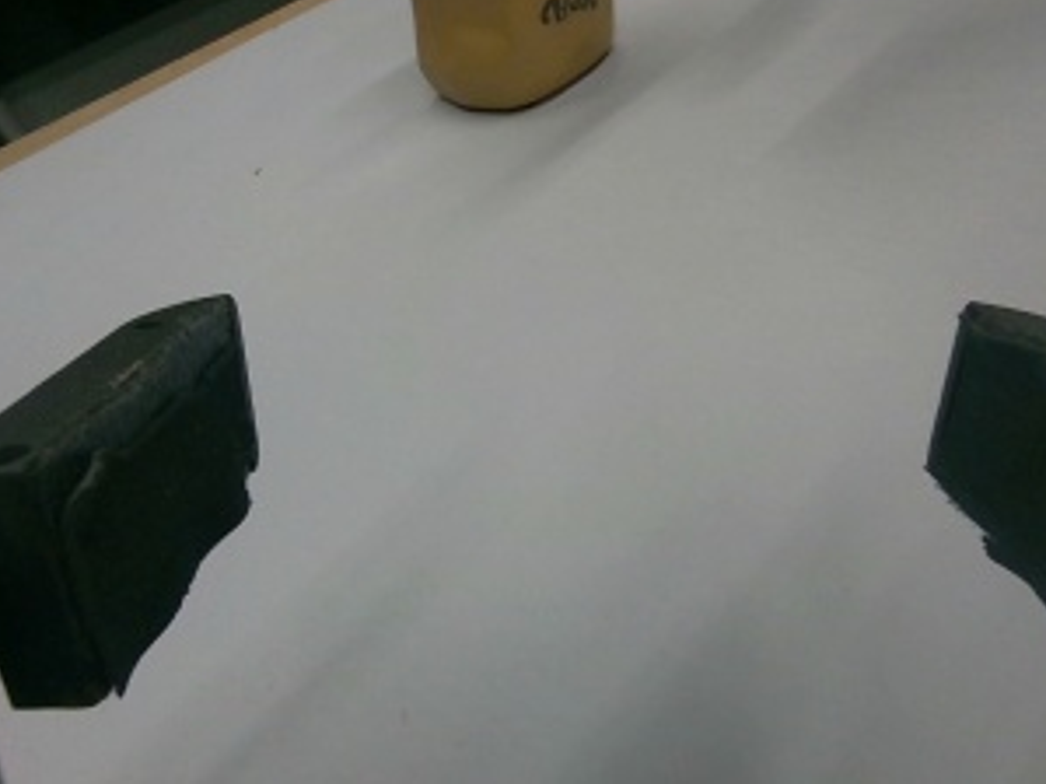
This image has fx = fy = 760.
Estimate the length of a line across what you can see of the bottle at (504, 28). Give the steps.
Real size ≈ 7.9 cm
Endpoints: (418, 28), (613, 28)
Apparent size = 613 − 418 = 195 px
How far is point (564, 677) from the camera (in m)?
0.138
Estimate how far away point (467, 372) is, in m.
0.201
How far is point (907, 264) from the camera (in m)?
0.199
